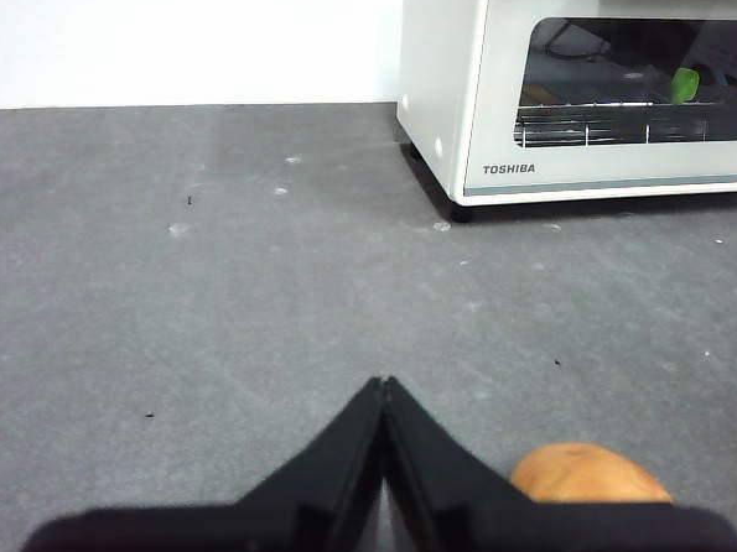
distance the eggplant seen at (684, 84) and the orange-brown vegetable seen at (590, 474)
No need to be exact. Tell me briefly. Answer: That's roughly 35 cm.
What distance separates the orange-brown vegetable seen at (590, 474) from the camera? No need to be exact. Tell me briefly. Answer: Close to 18 cm.
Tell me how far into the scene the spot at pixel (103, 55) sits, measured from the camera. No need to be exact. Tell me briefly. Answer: Somewhere near 66 cm.
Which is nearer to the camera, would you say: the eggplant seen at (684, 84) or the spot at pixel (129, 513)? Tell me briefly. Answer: Closer: the spot at pixel (129, 513)
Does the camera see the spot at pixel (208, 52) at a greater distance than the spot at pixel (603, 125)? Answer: yes
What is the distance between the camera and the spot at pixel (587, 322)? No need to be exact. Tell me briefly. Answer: It's about 35 cm away.
